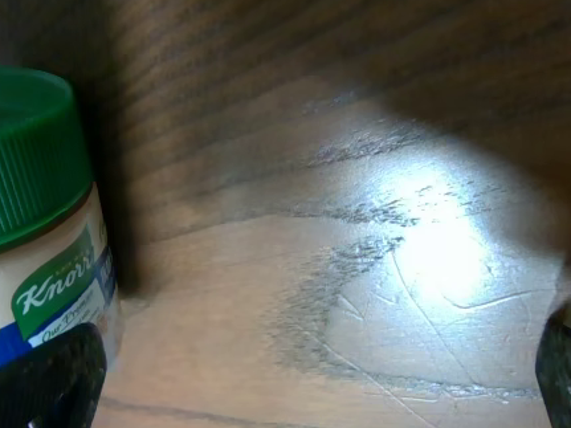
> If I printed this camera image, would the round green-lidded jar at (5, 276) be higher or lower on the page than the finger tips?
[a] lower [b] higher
b
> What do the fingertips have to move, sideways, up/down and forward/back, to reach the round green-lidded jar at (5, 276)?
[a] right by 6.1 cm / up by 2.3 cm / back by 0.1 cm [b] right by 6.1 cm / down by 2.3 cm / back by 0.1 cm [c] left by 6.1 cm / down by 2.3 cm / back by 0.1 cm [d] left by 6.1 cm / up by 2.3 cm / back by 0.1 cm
d
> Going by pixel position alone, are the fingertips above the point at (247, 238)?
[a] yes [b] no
b
